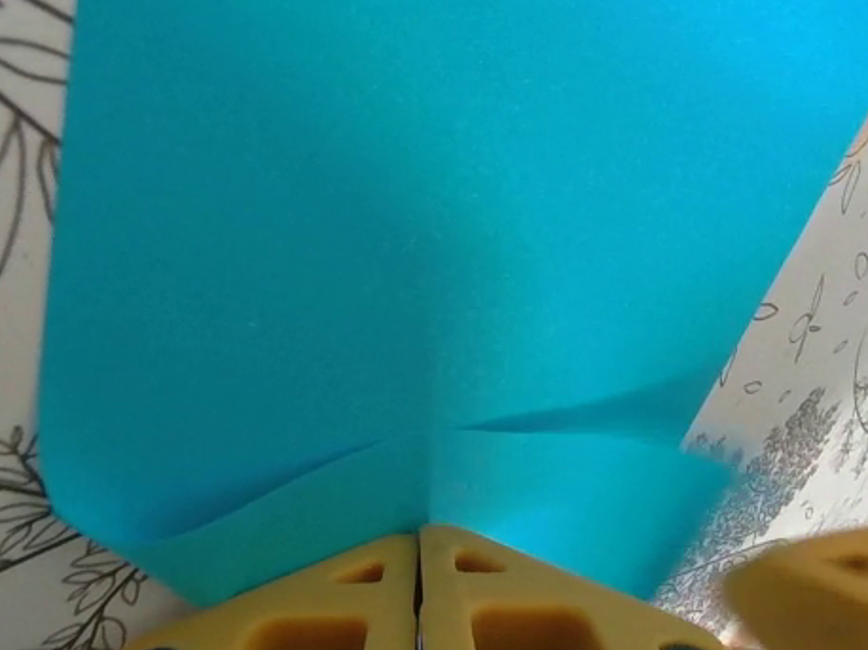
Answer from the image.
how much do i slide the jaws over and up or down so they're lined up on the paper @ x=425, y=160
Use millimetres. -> 0mm to the right, 53mm up.
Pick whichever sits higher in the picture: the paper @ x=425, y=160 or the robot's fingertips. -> The paper @ x=425, y=160.
